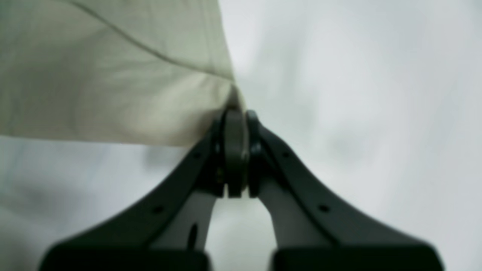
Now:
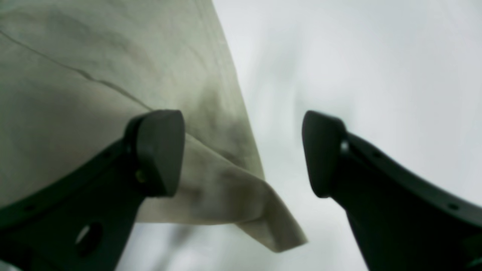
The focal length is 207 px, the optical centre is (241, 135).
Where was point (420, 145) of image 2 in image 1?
[383, 127]
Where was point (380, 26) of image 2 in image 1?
out of view
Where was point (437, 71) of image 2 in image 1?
[409, 49]
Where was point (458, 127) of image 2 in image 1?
[424, 110]
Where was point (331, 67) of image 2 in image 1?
[296, 37]
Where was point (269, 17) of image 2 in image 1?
out of view
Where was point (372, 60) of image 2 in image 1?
[342, 31]
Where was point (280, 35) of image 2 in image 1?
out of view
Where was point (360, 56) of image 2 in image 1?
[329, 26]
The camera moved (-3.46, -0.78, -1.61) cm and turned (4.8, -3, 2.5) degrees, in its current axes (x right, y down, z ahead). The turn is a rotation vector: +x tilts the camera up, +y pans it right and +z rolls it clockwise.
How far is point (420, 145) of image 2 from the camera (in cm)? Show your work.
Same point in image 1: (383, 127)
Lens distortion: small
With the camera's turn undone = (383, 127) rotated by (-4.8, 3, -2.5) degrees = (399, 138)
Shift in x = 399 - 420 = -21 px
Pixels from centre = 399 - 241 = 158 px
Depth = (focal length · move right - pixels from centre · move ahead) / shift = (207 · (-3.46) - 158 · (-1.61)) / (-21) = (-716.22 - (-254.38)) / (-21) = -461.84 / (-21) = 22.0 cm
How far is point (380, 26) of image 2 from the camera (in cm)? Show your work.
Same point in image 1: out of view, so can't triangulate
Estimated depth ≈ 22.1 cm
